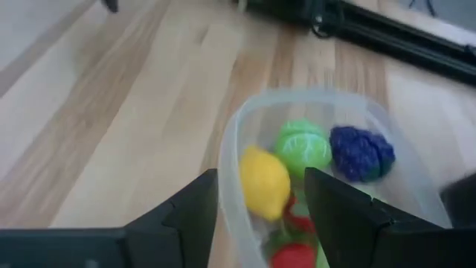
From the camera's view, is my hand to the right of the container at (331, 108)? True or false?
false
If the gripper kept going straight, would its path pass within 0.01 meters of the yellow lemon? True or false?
false
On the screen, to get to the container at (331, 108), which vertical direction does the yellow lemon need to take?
up
